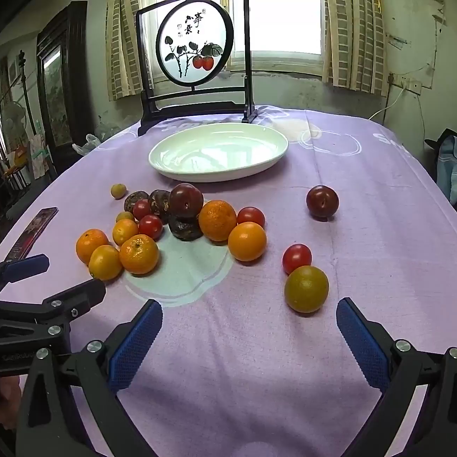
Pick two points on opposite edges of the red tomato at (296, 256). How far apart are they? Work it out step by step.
Physical span ≈ 3.0 cm
Opposite edges: (282, 263), (310, 250)
Span in pixels = √((310 - 282)² + (263 - 250)²) = 31 px
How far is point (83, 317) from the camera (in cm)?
16.6
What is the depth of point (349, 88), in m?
0.737
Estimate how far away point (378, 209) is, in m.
0.270
